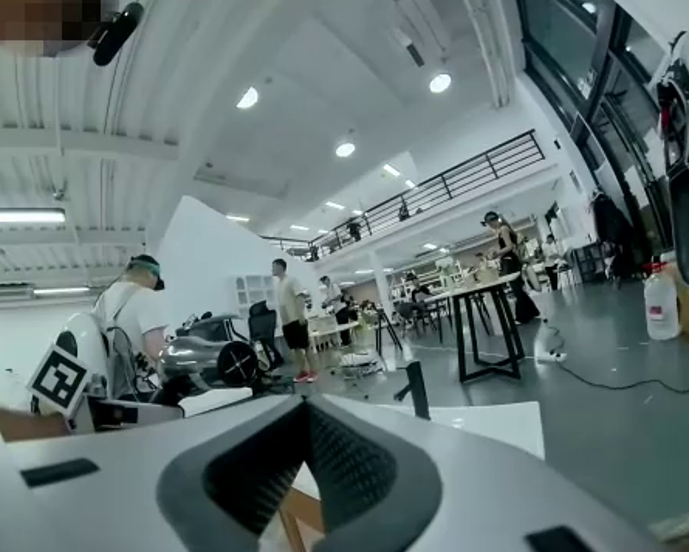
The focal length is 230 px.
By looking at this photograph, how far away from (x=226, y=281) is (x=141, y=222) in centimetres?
175.5

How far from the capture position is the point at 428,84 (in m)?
5.30

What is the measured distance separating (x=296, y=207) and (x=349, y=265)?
130.13 inches

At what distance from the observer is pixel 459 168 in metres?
5.89

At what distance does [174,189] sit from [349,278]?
7204mm

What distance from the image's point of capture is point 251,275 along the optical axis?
435.4 centimetres

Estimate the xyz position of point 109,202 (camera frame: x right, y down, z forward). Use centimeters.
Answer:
(-276.6, -91.2, 186.1)

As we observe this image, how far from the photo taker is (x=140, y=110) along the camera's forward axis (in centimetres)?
115.4

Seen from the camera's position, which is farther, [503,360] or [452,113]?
[452,113]

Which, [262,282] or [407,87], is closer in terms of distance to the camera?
[262,282]

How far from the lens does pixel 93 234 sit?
6.886 feet

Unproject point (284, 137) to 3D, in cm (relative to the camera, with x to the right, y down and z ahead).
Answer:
(-165.5, -406.2, 601.5)

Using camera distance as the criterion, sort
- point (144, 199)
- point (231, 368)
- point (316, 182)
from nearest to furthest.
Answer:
point (231, 368), point (144, 199), point (316, 182)

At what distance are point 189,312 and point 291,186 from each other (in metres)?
6.87

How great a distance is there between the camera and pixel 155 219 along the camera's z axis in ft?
7.48

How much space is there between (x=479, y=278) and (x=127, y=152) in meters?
3.02

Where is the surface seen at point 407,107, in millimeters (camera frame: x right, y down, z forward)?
(2033, -4984, 6089)

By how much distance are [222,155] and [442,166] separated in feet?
21.27

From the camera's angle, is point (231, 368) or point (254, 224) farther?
point (254, 224)

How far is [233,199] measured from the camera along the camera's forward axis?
7796 mm

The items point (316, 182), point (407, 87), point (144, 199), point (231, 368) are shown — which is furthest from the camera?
point (316, 182)

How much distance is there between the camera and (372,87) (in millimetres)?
5201

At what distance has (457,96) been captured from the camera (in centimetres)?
528.8
